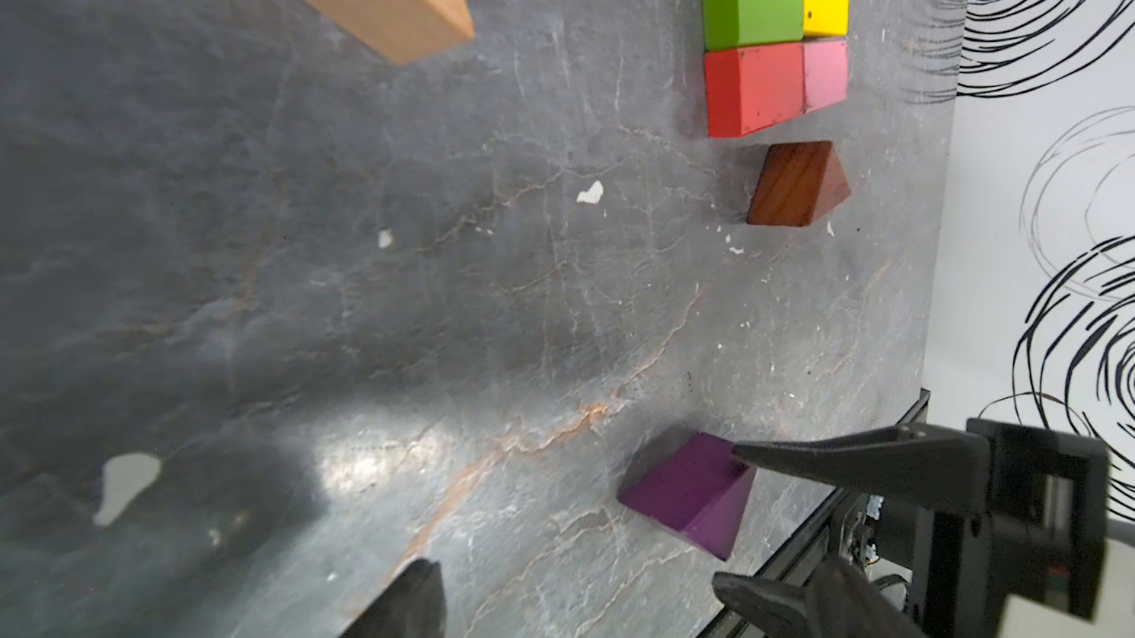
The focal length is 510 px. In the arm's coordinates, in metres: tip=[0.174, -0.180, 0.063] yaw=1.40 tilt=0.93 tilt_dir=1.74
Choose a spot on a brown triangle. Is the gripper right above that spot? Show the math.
Brown triangle: pixel (799, 184)
Going straight down, the gripper lands at: (455, 477)
Offset right in the image ≈ 0.164 m
Offset up in the image ≈ 0.066 m
Image right, in the arm's axes = (cos(yaw), sin(yaw)) = (cos(1.40), sin(1.40)) = (0.170, 0.985)
Image up, in the arm's axes = (-sin(yaw), cos(yaw)) = (-0.985, 0.170)
Move = offset right × image right + offset up × image up = 0.164 × (0.170, 0.985) + 0.066 × (-0.985, 0.170) = (-0.037, 0.173) m
Goal = tip + move = (0.174, -0.180) + (-0.037, 0.173) = (0.137, -0.007) m
Distance to move = √((-0.037)² + 0.173²) = 0.177 m
Lined up (within 0.02 m)? 0.177 ≥ 0.02, so no
